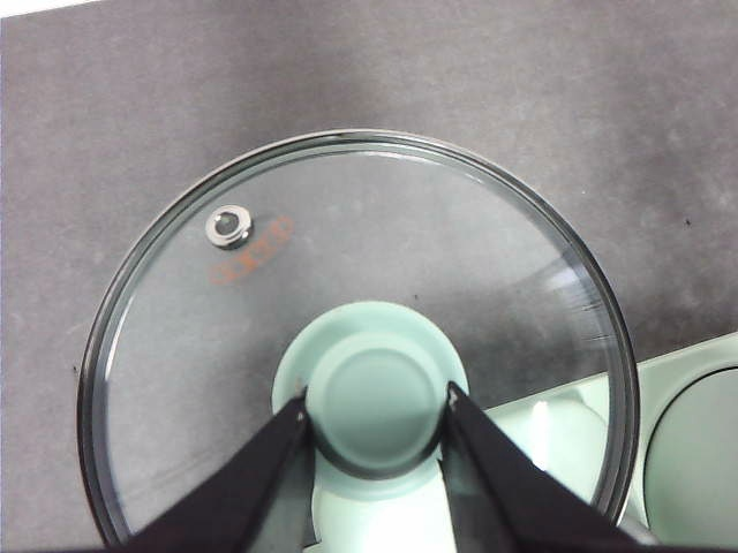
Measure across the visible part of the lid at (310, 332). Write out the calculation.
True size ≈ 15.4 cm
Endpoints: (87, 344), (619, 316)
Apparent size = √((619 − 87)² + (344 − 316)²) = 533 px
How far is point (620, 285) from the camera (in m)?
0.395
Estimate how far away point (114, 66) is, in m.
0.397
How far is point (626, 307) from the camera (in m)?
0.392
